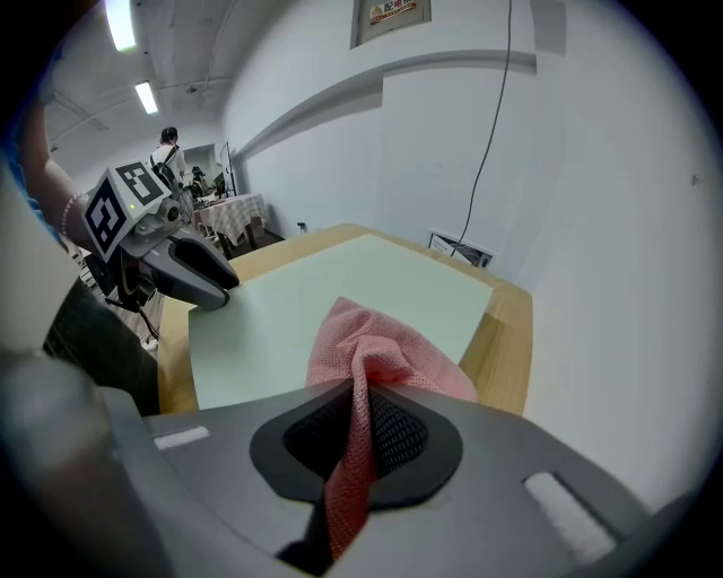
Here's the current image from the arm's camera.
depth to the cloth at (379, 344) (centimeters) ... 12
the board at (329, 288) camera distance (centimeters) ... 19
farther from viewpoint the spot at pixel (501, 219) vs the spot at pixel (435, 331) ... spot at pixel (501, 219)
range the spot at pixel (508, 329) to the cloth at (379, 344) (centimeters) ... 25
distance from camera to the spot at pixel (508, 329) (centimeters) ... 22
the spot at pixel (279, 299) observed depth (centimeters) ... 18
the spot at pixel (205, 333) camera depth (centimeters) ... 13
nearest pick (the spot at pixel (461, 202), the spot at pixel (282, 148)) ... spot at pixel (461, 202)
